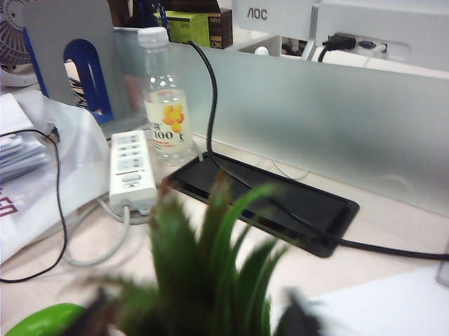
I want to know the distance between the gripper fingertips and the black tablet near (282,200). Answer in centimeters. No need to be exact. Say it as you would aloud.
thirty-four centimetres
